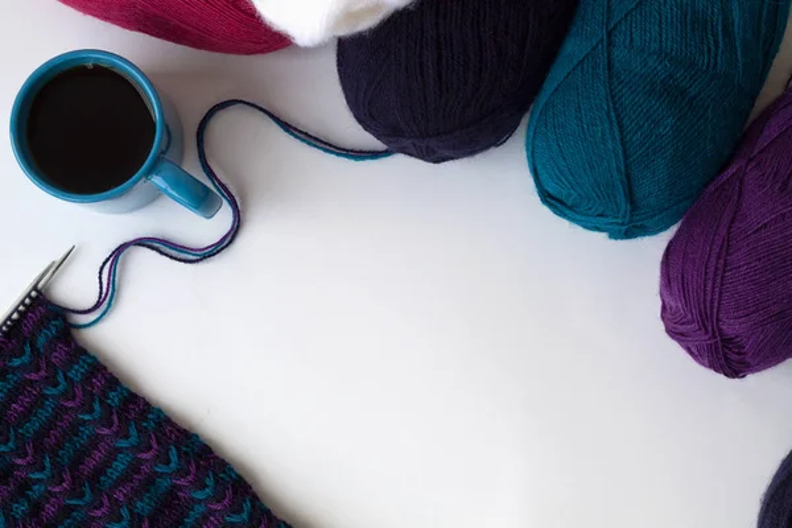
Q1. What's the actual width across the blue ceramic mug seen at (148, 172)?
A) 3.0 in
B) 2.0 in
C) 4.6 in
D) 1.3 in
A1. A

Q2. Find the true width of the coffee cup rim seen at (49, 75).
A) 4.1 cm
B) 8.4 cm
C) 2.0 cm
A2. B

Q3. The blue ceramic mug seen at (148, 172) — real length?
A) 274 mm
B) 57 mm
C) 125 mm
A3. C

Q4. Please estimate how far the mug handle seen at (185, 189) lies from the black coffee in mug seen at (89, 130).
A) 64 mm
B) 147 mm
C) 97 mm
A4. A

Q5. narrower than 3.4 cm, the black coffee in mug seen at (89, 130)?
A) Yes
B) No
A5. B

